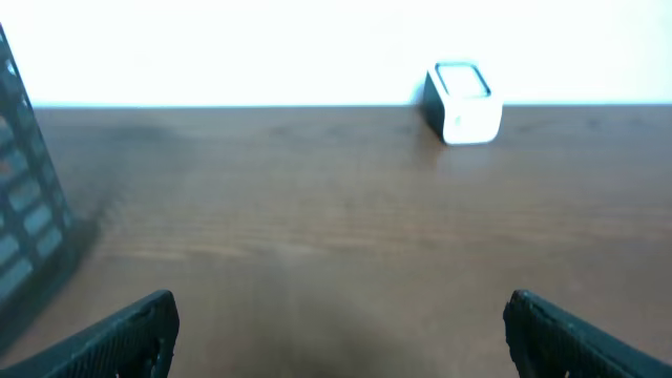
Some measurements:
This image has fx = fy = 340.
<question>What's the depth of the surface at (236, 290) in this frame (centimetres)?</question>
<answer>29.2 cm</answer>
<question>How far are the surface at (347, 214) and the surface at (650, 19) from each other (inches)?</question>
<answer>25.0 in</answer>
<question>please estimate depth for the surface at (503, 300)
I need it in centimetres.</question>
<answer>29.0 cm</answer>
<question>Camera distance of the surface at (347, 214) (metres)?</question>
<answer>0.375 m</answer>
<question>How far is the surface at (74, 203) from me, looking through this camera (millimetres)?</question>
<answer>376 mm</answer>
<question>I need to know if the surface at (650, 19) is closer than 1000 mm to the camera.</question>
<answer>Yes</answer>
